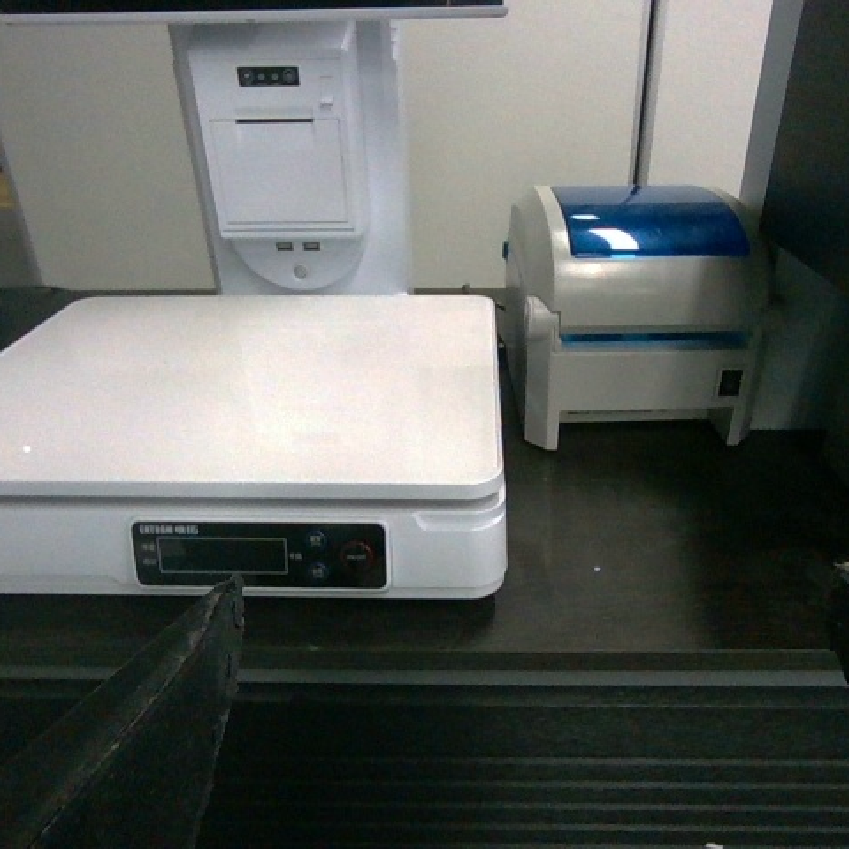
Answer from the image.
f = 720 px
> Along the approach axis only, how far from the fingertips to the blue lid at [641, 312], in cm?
39.4
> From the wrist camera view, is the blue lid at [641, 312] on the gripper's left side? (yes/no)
no
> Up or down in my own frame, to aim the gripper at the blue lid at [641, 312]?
down
